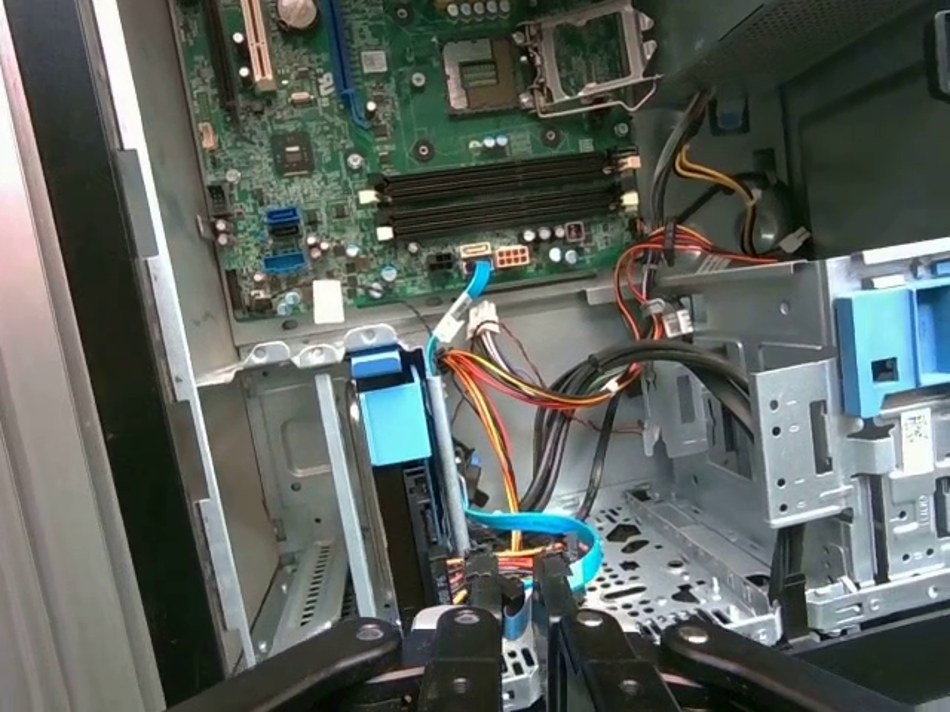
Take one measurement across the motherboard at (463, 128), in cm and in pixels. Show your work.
Actual span ~ 24.1 cm
Edges: (204, 169), (622, 104)
Span in pixels = sqrt((622 - 204)**2 + (169 - 104)**2) = 423 px
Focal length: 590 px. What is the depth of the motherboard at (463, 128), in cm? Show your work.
Distance from the camera = focal length * actual span / span in pixels = 590 * 24.1 / 423 = 33.6 cm
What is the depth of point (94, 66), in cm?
16.7
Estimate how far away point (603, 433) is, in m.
0.368
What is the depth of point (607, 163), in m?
0.342
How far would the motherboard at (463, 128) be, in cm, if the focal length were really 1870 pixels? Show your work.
Distance from the camera = focal length * actual span / span in pixels = 1870 * 24.1 / 423 = 106.5 cm
